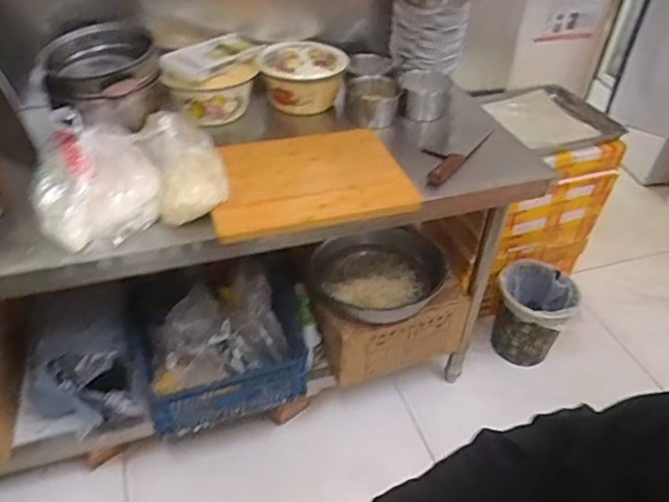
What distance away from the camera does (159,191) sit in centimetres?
104.5

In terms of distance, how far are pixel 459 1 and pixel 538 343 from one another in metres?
1.04

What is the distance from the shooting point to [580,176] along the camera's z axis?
5.597 ft

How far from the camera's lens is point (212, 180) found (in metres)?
1.06

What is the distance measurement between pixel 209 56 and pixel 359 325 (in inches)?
28.88

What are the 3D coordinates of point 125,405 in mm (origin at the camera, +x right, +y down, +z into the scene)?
(-480, 354, 1297)

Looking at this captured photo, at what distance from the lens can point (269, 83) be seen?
1331mm

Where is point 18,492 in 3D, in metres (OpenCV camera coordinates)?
(-0.776, 0.593, 1.389)

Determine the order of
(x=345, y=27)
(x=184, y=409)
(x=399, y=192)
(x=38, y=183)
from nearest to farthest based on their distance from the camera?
1. (x=38, y=183)
2. (x=399, y=192)
3. (x=184, y=409)
4. (x=345, y=27)

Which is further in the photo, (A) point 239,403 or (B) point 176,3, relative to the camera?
(B) point 176,3

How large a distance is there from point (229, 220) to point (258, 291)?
52.0 cm

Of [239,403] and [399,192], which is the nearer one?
[399,192]

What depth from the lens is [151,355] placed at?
4.413ft

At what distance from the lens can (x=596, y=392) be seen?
6.203 feet

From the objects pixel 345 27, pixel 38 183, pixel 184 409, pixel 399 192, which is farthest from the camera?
pixel 345 27

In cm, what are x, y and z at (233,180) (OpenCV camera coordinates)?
(-23.6, -16.6, 132.5)

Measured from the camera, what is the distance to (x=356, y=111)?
134.8cm

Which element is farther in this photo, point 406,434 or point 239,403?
point 406,434

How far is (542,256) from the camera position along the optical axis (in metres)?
1.90

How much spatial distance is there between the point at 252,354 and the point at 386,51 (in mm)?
842

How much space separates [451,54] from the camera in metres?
1.52

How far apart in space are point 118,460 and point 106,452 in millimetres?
81

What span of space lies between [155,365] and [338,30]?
978 millimetres
